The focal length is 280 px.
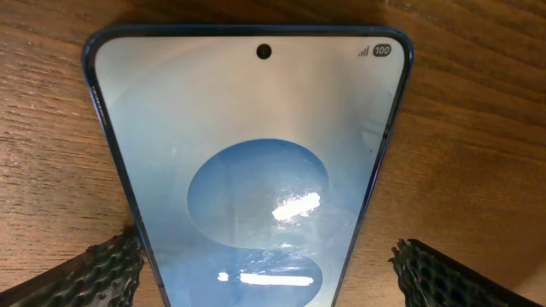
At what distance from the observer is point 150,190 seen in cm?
8.3

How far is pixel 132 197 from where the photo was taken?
3.30 inches

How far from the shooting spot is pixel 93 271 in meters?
0.074

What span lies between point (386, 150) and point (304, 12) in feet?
0.184

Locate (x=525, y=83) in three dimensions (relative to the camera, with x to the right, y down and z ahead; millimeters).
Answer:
(87, -25, 95)

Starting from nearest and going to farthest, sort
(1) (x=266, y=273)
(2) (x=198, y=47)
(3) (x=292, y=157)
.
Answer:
(2) (x=198, y=47)
(3) (x=292, y=157)
(1) (x=266, y=273)

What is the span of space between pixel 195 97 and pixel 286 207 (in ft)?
0.158

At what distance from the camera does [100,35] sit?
61 mm

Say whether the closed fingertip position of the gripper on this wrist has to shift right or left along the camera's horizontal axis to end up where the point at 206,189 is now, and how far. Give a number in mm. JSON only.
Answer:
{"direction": "left", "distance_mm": 20}

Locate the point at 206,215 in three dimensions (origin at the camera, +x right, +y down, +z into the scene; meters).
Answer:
(-0.022, 0.020, 0.092)

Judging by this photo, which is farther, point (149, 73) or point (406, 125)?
point (406, 125)

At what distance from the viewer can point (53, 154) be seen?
0.075 meters

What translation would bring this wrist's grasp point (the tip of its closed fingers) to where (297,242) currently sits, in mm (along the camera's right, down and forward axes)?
(10, 1, 12)

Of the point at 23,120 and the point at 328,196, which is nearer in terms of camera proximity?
the point at 23,120

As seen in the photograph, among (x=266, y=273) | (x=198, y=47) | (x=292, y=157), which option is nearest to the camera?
(x=198, y=47)

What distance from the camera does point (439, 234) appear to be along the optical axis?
0.137 meters

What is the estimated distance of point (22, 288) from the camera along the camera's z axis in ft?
0.206

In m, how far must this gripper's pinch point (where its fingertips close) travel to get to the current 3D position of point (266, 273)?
0.024

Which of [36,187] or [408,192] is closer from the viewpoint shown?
[36,187]

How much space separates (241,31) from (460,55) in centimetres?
6.7

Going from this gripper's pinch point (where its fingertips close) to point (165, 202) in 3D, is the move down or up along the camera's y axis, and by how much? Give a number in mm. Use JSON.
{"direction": "up", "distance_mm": 19}

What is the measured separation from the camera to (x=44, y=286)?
6.4 centimetres

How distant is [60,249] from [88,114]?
0.054 metres

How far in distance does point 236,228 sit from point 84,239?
0.051 meters

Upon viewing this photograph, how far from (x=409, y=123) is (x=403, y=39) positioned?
0.099 ft

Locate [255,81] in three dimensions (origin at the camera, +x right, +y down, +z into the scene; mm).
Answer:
(-5, -19, 71)

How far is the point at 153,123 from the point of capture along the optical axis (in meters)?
0.072
